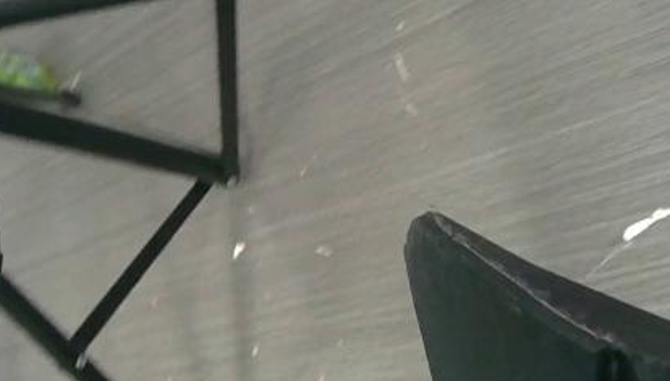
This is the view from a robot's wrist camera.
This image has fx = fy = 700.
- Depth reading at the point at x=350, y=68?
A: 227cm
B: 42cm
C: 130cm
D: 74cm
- B
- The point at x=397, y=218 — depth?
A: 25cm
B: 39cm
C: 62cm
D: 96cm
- B
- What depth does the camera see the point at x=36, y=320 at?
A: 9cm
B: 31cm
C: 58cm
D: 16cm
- B
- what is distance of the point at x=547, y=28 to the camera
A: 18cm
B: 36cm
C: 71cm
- B
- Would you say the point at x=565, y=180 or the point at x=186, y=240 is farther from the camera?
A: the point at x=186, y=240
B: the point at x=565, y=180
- A
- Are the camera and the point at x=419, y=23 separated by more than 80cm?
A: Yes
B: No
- B
